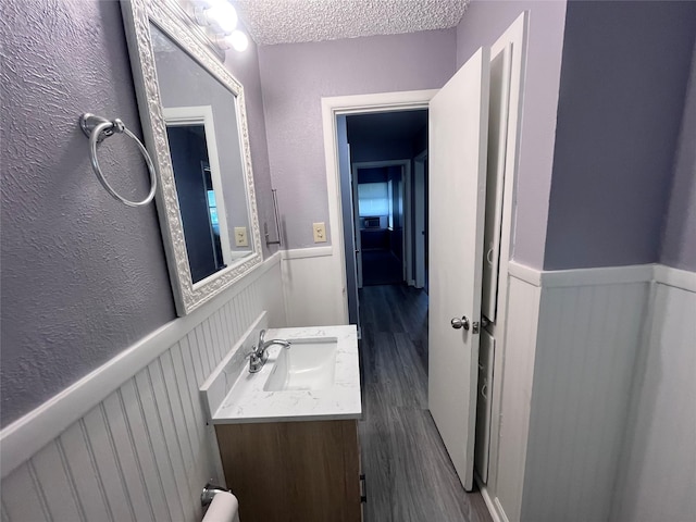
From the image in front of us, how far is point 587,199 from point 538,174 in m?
0.15

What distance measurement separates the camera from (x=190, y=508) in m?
0.77

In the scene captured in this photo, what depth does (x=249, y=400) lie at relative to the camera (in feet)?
3.14

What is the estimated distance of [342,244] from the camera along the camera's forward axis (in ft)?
5.80

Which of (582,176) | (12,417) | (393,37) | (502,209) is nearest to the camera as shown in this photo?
(12,417)

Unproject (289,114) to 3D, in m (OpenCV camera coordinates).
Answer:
(-0.34, -0.84, 1.60)

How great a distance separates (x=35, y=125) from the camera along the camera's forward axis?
0.43 metres

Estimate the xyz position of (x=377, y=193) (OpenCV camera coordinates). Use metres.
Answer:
(0.86, -1.97, 8.03)

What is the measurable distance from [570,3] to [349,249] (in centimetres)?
219

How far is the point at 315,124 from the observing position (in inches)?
63.4

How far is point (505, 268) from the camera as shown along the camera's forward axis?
106 centimetres

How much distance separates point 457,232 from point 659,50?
0.76m

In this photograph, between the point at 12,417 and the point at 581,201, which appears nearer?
the point at 12,417

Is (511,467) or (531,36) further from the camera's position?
(511,467)

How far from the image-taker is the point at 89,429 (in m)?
0.49

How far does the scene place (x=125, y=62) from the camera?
24.0 inches

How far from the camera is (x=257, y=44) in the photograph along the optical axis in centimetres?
151

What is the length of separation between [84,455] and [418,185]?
422 cm

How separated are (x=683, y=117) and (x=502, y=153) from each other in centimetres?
44

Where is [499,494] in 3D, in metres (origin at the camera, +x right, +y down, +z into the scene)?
(0.67, 1.02, 1.22)

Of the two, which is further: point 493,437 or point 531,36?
point 493,437

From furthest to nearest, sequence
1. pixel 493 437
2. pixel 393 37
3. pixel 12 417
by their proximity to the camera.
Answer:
1. pixel 393 37
2. pixel 493 437
3. pixel 12 417

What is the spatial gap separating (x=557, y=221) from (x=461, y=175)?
45cm
